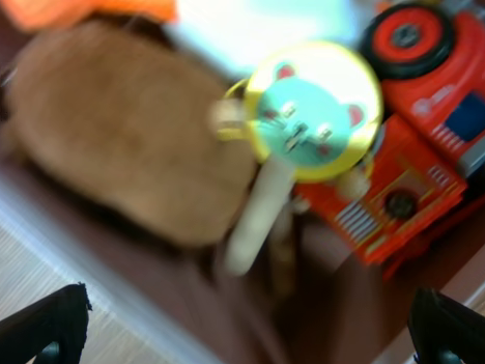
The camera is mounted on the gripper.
Suppose the picture is mirrored top-to-bottom. Is the brown plush toy then to the right or left of the yellow drum rattle?
Answer:
left
A robot computes the horizontal offset from the brown plush toy to the yellow drum rattle in image pixels, with x increasing rightward. Is that offset positive or negative?
Answer:
positive
